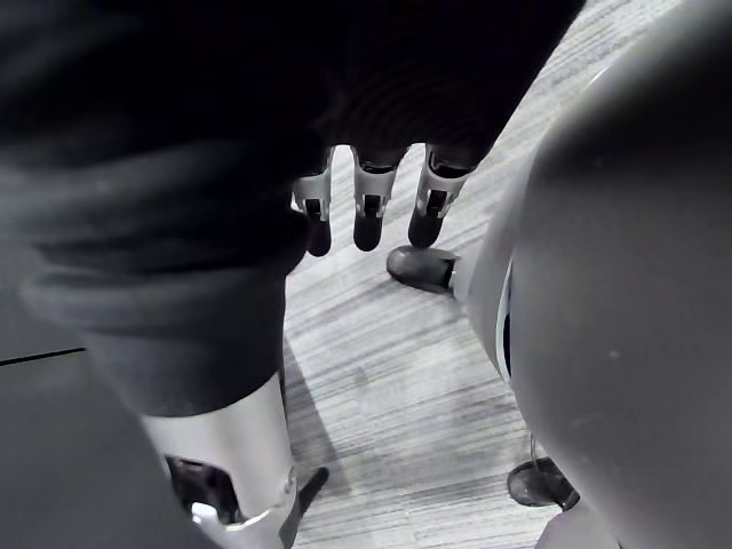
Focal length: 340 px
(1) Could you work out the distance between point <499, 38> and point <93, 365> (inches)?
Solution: 18 inches
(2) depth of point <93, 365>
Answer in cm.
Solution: 38 centimeters
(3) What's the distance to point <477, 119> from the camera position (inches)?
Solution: 3 inches
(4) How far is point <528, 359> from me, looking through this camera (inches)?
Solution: 4 inches
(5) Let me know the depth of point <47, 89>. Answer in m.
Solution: 0.04 meters
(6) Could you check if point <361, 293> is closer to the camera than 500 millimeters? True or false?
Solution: false
